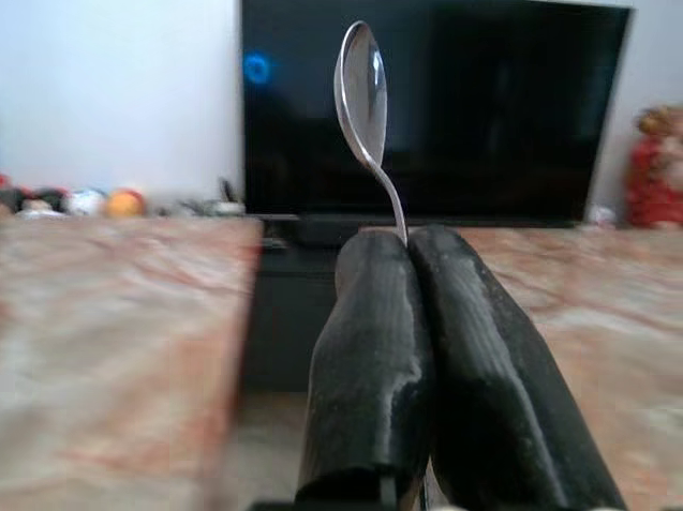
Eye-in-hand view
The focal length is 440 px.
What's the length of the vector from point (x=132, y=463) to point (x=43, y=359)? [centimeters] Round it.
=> Approx. 16cm
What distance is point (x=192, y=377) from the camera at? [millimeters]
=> Approx. 338mm
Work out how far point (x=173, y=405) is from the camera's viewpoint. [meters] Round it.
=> Approx. 0.30m
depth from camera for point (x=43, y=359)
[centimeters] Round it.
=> Approx. 35cm
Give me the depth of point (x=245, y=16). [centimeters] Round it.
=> Approx. 109cm
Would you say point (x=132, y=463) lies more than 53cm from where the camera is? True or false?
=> False
